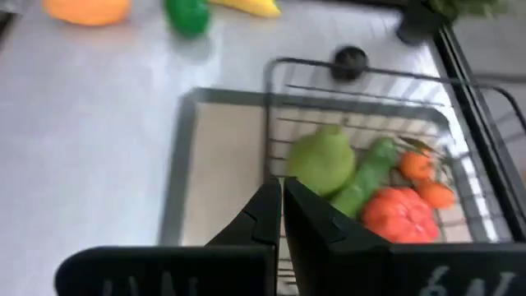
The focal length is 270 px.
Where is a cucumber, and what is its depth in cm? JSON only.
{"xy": [366, 176], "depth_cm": 32.4}
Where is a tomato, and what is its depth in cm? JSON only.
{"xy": [403, 215], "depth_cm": 28.8}
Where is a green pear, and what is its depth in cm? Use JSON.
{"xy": [322, 159], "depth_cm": 28.8}
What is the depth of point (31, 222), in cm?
28.7
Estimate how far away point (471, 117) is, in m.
0.432
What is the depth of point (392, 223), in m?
0.285
